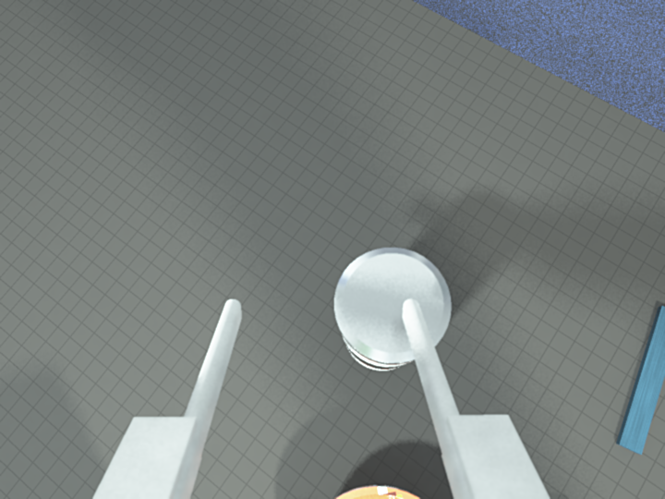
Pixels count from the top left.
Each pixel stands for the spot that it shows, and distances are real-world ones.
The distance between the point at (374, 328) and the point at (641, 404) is 9 in.
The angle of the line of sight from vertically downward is 16 degrees.
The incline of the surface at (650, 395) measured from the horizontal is 0 degrees.
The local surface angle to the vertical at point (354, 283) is 90 degrees.
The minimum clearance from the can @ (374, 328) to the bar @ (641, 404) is 6 in.
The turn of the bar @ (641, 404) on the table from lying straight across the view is 65 degrees.
